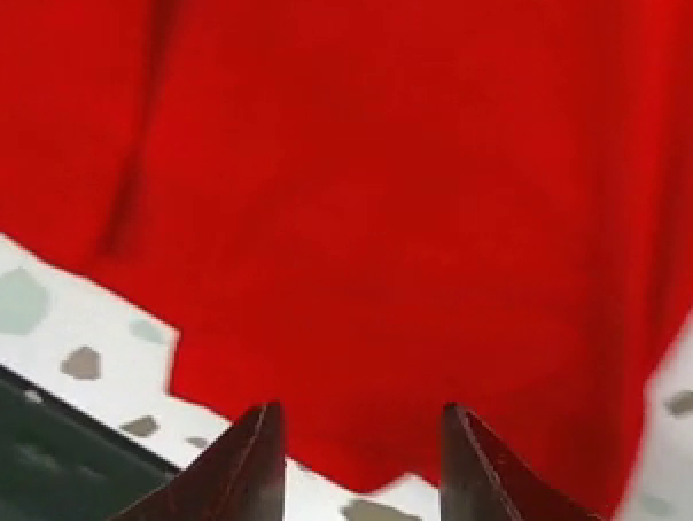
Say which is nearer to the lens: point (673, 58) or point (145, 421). point (673, 58)
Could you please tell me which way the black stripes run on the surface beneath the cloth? The surface has no black stripes; it has scattered irregular patches instead.
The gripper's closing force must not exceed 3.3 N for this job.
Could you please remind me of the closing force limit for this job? The closing force limit is 3.3 N.
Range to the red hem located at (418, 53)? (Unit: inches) ~6.8 in
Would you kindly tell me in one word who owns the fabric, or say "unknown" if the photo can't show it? Unknown
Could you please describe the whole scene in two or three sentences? A large piece of red fabric with a few folds fills most of the view, lying on a white surface with scattered grey, brown and pale green patches. Two dark gripper fingers reach in from the bottom, over the lower part of the fabric. Something dark green shows in the bottom left corner.
